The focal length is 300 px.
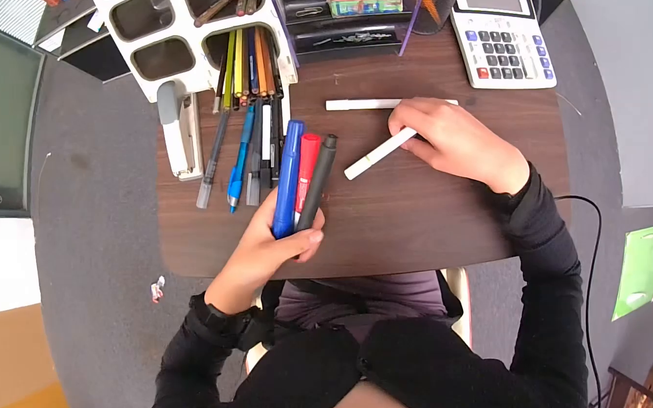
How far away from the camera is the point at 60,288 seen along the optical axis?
1.233m

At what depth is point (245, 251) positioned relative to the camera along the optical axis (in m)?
0.285

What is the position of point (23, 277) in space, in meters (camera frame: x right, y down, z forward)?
(-2.070, 0.599, 1.230)

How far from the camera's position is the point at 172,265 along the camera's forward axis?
1.225ft

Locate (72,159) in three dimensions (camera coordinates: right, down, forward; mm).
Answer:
(-1381, -222, 1193)

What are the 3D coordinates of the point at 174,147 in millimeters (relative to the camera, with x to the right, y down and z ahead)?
(-180, -66, 321)

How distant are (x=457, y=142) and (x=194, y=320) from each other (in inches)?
13.54

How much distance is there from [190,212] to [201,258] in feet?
0.205

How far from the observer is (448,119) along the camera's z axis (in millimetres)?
265

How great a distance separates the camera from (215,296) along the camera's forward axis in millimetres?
307

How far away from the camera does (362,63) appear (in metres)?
0.346

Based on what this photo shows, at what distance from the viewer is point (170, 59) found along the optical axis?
343 millimetres

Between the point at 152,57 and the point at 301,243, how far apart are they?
1.099ft

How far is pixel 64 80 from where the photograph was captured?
1.215 meters

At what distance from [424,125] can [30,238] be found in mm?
2252

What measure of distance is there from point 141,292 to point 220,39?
50.91 inches

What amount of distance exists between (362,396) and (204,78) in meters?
0.392

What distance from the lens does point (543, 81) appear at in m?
0.314
